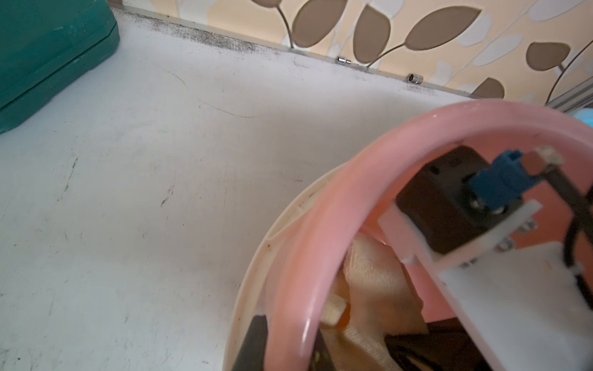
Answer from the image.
> Report the depth value at point 69,21.
A. 9.5 inches B. 59.0 inches C. 17.5 inches D. 32.2 inches
A.
> camera to point 140,77 distance pls
A. 17.4 inches B. 12.0 inches C. 8.3 inches D. 5.7 inches
B.
> What is the depth value of point 427,43?
A. 73.6 inches B. 46.2 inches C. 18.3 inches D. 29.1 inches
C.
> So how far away from us is point 495,71 in this picture?
A. 65.3 inches B. 20.8 inches C. 36.8 inches
B.
> Let me know the depth of point 34,143.
A. 5.6 inches B. 9.2 inches C. 3.4 inches
B.
